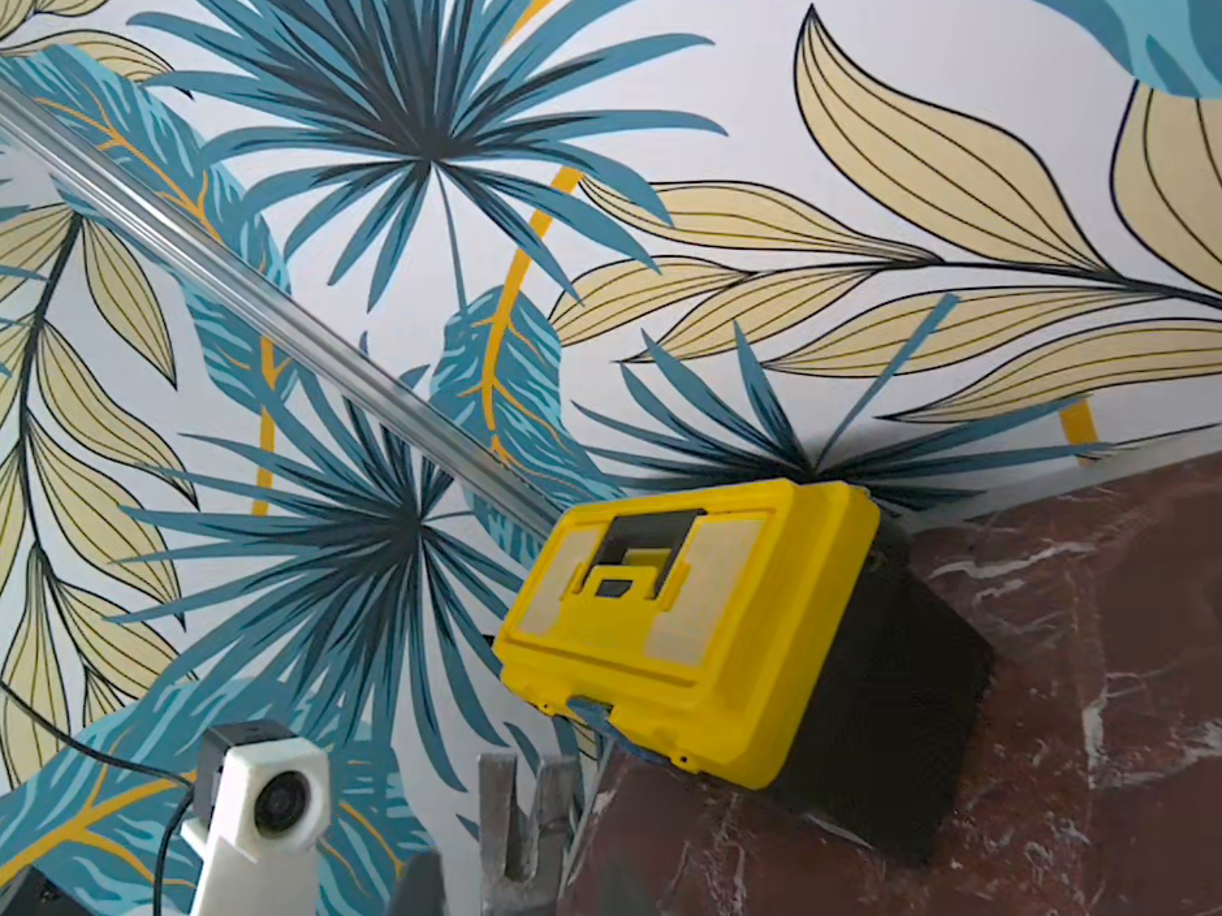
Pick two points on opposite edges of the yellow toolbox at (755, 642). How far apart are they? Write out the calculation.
Real size ≈ 16.7 cm
Edges: (702, 772), (821, 484)
Apparent size = √((821 - 702)² + (772 - 484)²) = 312 px
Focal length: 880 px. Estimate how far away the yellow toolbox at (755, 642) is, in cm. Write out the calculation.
Depth = focal length × real size / apparent size = 880 × 16.7 / 312 = 47.1 cm
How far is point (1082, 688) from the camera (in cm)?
49.4
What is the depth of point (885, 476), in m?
0.71
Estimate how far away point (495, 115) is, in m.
0.62
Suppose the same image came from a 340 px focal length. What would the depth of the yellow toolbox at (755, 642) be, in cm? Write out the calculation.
Depth = focal length × real size / apparent size = 340 × 16.7 / 312 = 18.2 cm
